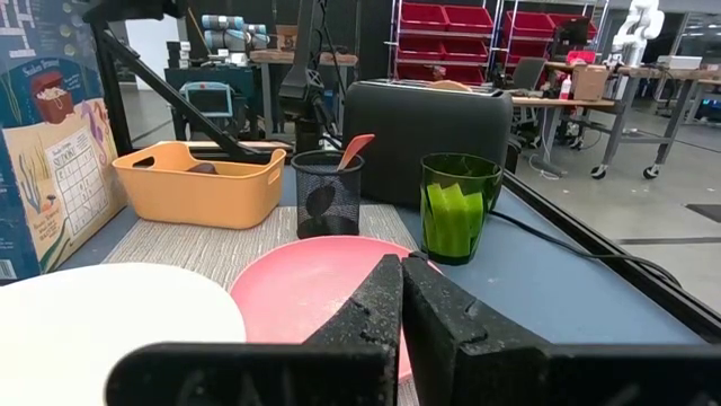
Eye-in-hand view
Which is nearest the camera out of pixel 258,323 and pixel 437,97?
pixel 258,323
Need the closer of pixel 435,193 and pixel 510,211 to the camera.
pixel 435,193
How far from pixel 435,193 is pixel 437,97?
17.5 cm
